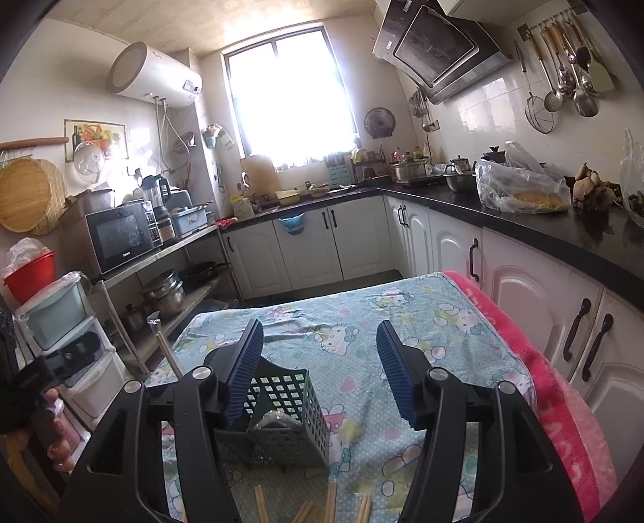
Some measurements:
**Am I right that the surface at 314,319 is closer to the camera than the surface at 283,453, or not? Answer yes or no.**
no

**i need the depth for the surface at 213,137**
1918 millimetres

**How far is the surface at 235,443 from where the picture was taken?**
214 millimetres

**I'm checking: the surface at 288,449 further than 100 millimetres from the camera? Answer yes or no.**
yes

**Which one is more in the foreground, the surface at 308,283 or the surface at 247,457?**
the surface at 247,457

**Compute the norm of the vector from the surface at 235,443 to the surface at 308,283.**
1712 millimetres

